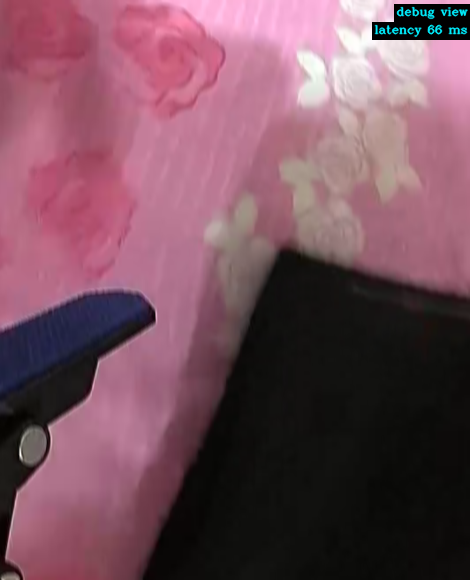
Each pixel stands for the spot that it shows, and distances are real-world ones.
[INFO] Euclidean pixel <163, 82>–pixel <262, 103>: 3.6 cm
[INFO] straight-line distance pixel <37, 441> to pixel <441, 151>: 19.2 cm
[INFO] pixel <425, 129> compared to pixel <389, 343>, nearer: Pixel <389, 343>
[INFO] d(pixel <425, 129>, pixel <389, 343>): 9.2 cm
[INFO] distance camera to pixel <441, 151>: 21.1 cm
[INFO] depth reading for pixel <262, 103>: 17.9 cm
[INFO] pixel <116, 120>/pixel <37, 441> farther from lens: Pixel <116, 120>
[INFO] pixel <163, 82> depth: 16.5 cm
